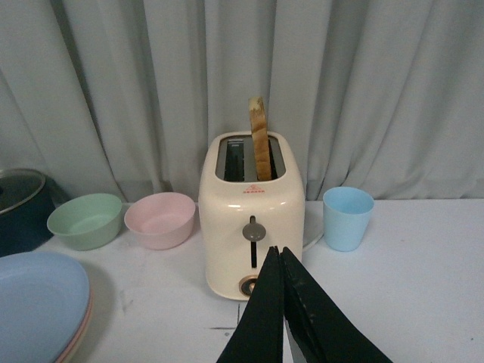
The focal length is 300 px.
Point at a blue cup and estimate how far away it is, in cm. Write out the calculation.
Pixel: (349, 206)
Opposite edges: (348, 187), (348, 250)
Apparent size = 250 - 187 = 63 px
Actual size ≈ 10.0 cm
Distance = focal length × actual size / apparent size = 300 × 10.0 / 63 = 47.6 cm
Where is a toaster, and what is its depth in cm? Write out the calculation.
Pixel: (249, 215)
Opposite edges: (200, 215), (303, 215)
Apparent size = 303 - 200 = 103 px
Actual size ≈ 11.8 cm
Distance = focal length × actual size / apparent size = 300 × 11.8 / 103 = 34.4 cm
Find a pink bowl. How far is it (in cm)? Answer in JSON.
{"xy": [160, 218], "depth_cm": 54.8}
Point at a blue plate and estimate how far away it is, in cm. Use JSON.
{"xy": [44, 285], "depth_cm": 41.6}
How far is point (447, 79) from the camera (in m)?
0.45
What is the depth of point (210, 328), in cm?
36.6
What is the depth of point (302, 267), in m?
0.09
